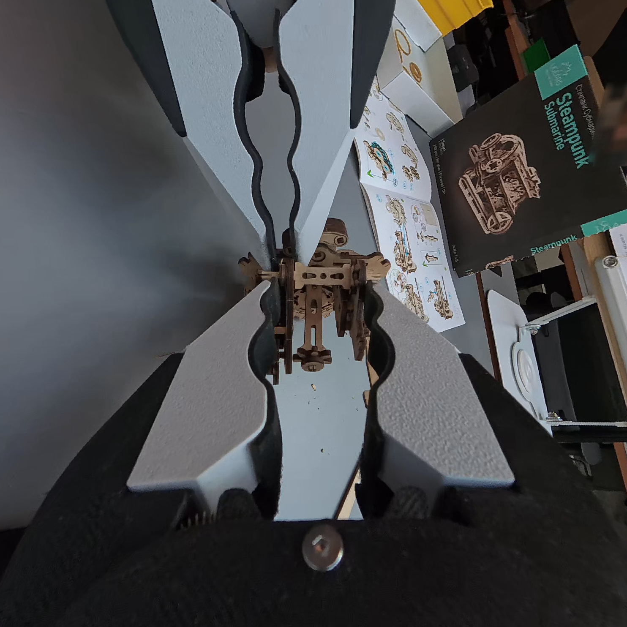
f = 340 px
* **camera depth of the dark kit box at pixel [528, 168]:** 13.9 in
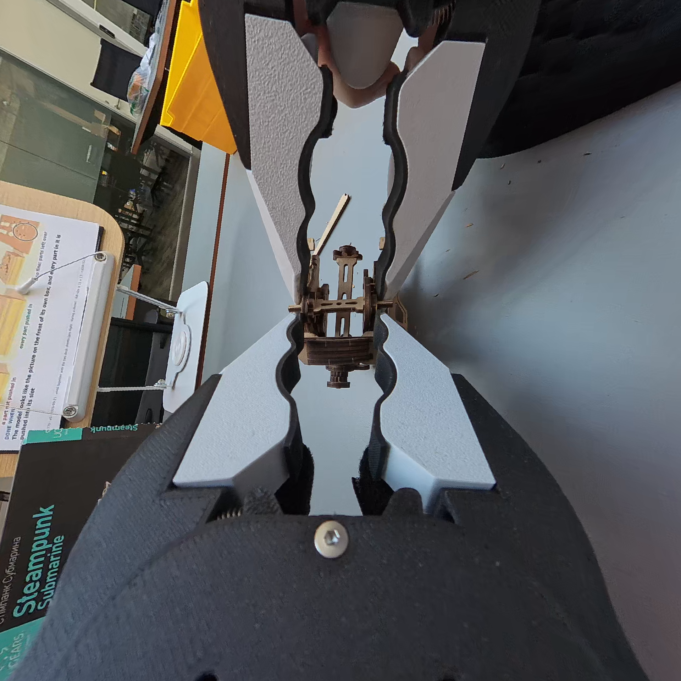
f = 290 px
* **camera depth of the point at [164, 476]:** 2.5 in
